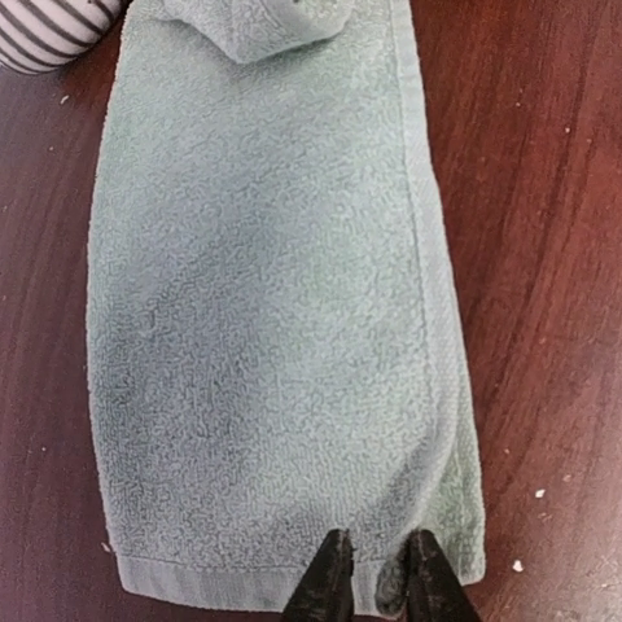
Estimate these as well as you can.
Is the towel near (x=280, y=401) within 0.014 metres of the gripper's line of approach? Reply YES or NO.
Answer:
NO
how far left-right is the striped mug near (x=58, y=35) relative to the hand
In m, please. Reply in plain English.
Answer:
0.158 metres left, roughly.
Along the approach vector, what's the offset from the TCP to the towel near (x=280, y=401) (m)? Reply in plain English.
Answer:
It's 0.034 metres.
